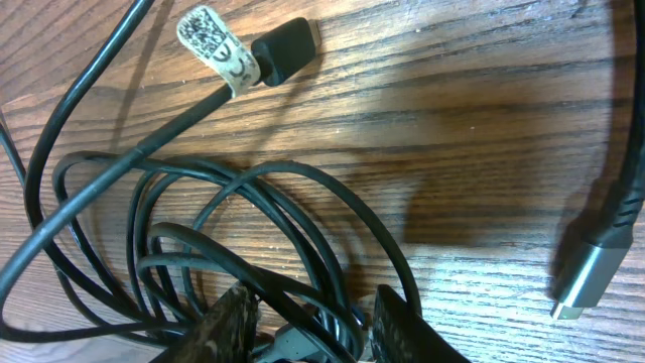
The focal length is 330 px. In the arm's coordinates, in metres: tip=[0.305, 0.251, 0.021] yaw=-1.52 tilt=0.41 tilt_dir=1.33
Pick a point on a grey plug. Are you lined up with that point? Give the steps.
Grey plug: pixel (595, 267)
Where the gripper would land: (342, 264)
Gap right in the picture ≈ 0.070 m
Gap up in the picture ≈ 0.013 m
Picture right, in the arm's axes = (cos(yaw), sin(yaw)) = (cos(-1.52), sin(-1.52)) = (0.051, -0.999)
Picture up, in the arm's axes = (-sin(yaw), cos(yaw)) = (0.999, 0.051)
Move = gap right × picture right + gap up × picture up = 0.070 × (0.051, -0.999) + 0.013 × (0.999, 0.051) = (0.017, -0.069) m
Target = tip + move = (0.305, 0.251) + (0.017, -0.069) = (0.322, 0.182) m
Length of the move = √(0.017² + (-0.069)²) = 0.071 m
Lined up (within 0.02 m)? 0.071 ≥ 0.02, so no
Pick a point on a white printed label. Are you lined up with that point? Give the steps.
White printed label: pixel (207, 35)
Where the gripper would land: (342, 264)
Gap right in the picture ≈ -0.024 m
Gap up in the picture ≈ 0.070 m
Picture right, in the arm's axes = (cos(yaw), sin(yaw)) = (cos(-1.52), sin(-1.52)) = (0.051, -0.999)
Picture up, in the arm's axes = (-sin(yaw), cos(yaw)) = (0.999, 0.051)
Move = gap right × picture right + gap up × picture up = -0.024 × (0.051, -0.999) + 0.070 × (0.999, 0.051) = (0.069, 0.028) m
Target = tip + move = (0.305, 0.251) + (0.069, 0.028) = (0.374, 0.279) m
Length of the move = √(0.069² + 0.028²) = 0.074 m
Lined up (within 0.02 m)? 0.074 ≥ 0.02, so no
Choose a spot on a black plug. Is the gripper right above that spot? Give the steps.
Black plug: pixel (287, 47)
Where the gripper would land: (342, 264)
Gap right in the picture ≈ -0.016 m
Gap up in the picture ≈ 0.069 m
Picture right, in the arm's axes = (cos(yaw), sin(yaw)) = (cos(-1.52), sin(-1.52)) = (0.051, -0.999)
Picture up, in the arm's axes = (-sin(yaw), cos(yaw)) = (0.999, 0.051)
Move = gap right × picture right + gap up × picture up = -0.016 × (0.051, -0.999) + 0.069 × (0.999, 0.051) = (0.068, 0.020) m
Target = tip + move = (0.305, 0.251) + (0.068, 0.020) = (0.373, 0.271) m
Length of the move = √(0.068² + 0.020²) = 0.071 m
Lined up (within 0.02 m)? 0.071 ≥ 0.02, so no
